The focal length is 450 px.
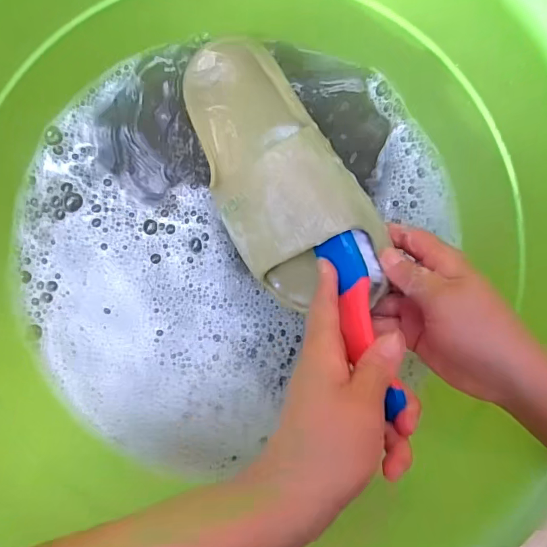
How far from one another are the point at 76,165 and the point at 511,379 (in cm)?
33.1

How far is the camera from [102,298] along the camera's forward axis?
0.356 m

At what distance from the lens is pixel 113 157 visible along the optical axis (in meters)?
0.352

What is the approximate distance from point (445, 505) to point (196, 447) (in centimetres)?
19.5

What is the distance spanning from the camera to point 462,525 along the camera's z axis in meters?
0.293

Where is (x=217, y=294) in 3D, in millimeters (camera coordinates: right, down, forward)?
(-46, 17, 365)

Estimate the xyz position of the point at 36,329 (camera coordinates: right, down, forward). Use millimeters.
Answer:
(-188, 44, 354)

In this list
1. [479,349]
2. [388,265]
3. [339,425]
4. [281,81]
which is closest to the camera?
[339,425]

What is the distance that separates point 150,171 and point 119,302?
108 mm

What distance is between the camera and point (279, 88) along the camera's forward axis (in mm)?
328

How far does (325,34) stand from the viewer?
12.75 inches

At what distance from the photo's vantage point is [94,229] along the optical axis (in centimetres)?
34.9

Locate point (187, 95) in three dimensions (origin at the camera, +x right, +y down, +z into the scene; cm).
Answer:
(-6.7, -13.9, 34.9)

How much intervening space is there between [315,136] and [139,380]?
0.768 ft

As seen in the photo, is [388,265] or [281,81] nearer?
[388,265]

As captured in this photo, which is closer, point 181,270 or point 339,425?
point 339,425

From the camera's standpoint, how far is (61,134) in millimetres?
341

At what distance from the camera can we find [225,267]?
364 mm

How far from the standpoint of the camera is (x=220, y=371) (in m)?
0.363

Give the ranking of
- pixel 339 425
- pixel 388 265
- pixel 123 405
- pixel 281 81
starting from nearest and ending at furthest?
1. pixel 339 425
2. pixel 388 265
3. pixel 281 81
4. pixel 123 405

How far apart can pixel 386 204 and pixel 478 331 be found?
0.553 ft

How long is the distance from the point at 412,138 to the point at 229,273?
191 millimetres

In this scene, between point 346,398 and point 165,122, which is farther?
point 165,122
